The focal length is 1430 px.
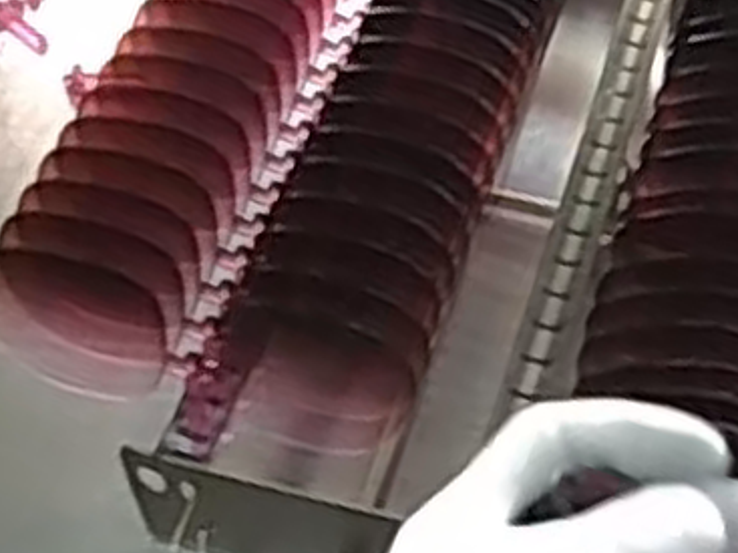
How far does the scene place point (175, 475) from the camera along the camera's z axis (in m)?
0.419

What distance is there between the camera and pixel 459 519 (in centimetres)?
33.4

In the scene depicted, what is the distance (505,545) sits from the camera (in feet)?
1.049

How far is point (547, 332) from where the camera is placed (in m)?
0.427

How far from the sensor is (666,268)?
15.73 inches

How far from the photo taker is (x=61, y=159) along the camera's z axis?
428 millimetres

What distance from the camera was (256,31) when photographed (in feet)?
1.465

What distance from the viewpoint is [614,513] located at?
310mm

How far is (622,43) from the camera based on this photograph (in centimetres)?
49.4
